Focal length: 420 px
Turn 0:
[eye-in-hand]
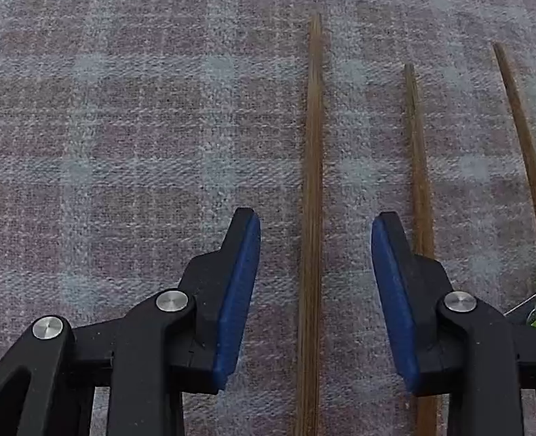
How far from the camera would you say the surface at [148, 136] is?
13.7 cm

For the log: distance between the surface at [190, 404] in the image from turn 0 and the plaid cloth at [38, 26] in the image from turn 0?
14.8 cm

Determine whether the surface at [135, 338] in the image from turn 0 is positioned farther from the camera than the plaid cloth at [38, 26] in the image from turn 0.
no

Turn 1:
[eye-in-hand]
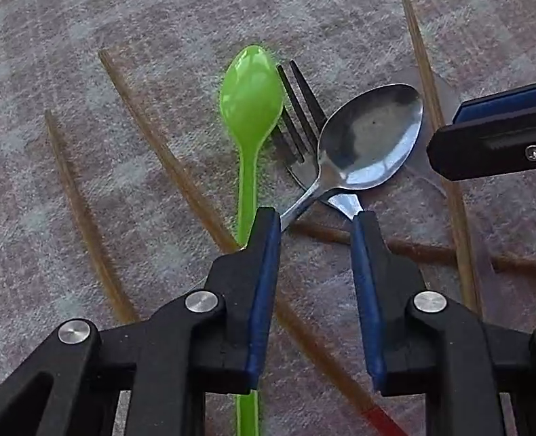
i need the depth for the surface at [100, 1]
17.6 cm

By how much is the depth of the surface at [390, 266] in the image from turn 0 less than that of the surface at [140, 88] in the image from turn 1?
7.7 cm

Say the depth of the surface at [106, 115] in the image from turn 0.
13.6 cm

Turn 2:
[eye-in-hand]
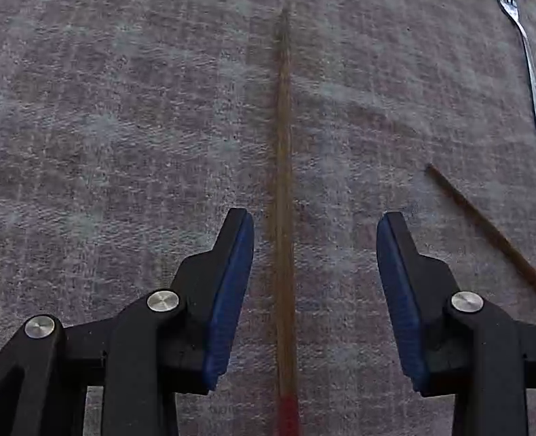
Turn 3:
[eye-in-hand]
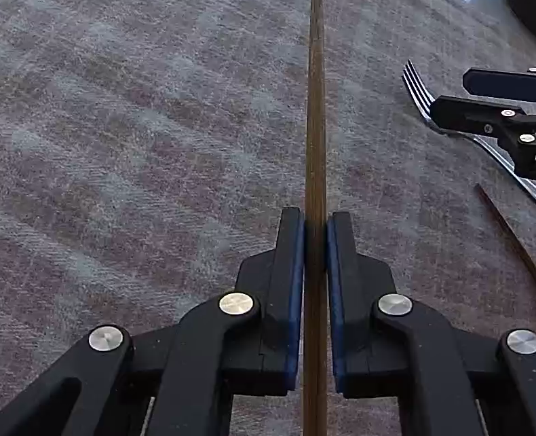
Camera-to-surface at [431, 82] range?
27.2 cm

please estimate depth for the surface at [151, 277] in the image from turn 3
17.3 cm

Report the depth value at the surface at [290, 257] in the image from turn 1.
16.3 cm

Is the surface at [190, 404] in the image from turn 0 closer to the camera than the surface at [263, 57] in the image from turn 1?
yes

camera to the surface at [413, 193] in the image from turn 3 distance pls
23.2 cm

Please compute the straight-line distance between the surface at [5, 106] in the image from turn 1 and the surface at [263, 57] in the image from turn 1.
12.7 cm

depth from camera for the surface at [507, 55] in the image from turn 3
32.7 cm

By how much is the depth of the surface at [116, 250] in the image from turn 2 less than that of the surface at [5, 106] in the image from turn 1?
2.7 cm

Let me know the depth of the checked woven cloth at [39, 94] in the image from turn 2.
14.3 cm

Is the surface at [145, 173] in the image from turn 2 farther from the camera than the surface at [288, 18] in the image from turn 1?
no

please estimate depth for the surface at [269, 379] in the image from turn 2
14.5 cm

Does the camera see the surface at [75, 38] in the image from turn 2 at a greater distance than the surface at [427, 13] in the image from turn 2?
no

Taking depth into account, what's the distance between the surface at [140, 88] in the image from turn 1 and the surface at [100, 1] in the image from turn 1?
5.7 cm

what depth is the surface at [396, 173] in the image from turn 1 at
16.9 cm

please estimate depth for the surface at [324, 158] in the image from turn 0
14.4 cm

